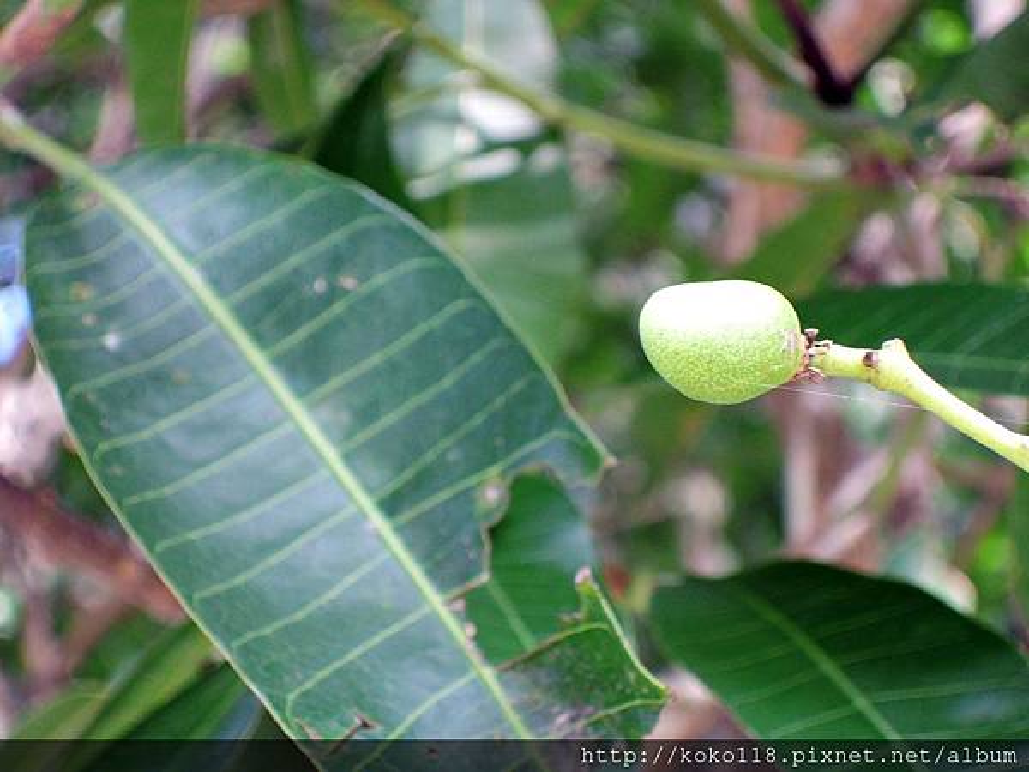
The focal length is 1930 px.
> Along the viewing direction, how far away is the point at 438,343?
A. 130 millimeters
B. 364 millimeters
C. 218 millimeters
B. 364 millimeters
> Less than 520 millimeters from the camera: is that where the large mango leaf at 314,440 is?
A. No
B. Yes
B. Yes
> Looking at this photo, what's the depth of the unripe mango?
A. 254 millimeters
B. 120 millimeters
A. 254 millimeters
> Next, the distance between the unripe mango at 722,338 and the large mango leaf at 314,440.
A. 55 millimeters
B. 117 millimeters
B. 117 millimeters
> Distance of the point at 376,371 from camera < 800 millimeters?
A. Yes
B. No
A. Yes
> What is the distance between the camera and the point at 376,222?
A. 87 millimeters
B. 374 millimeters
C. 181 millimeters
B. 374 millimeters
> Work out how far the point at 367,630 is from the camera's viewpoint.
A. 220 millimeters
B. 147 millimeters
C. 330 millimeters
C. 330 millimeters
> What distance separates the point at 367,630 from the point at 376,371?
A. 106 millimeters
B. 209 millimeters
C. 54 millimeters
C. 54 millimeters
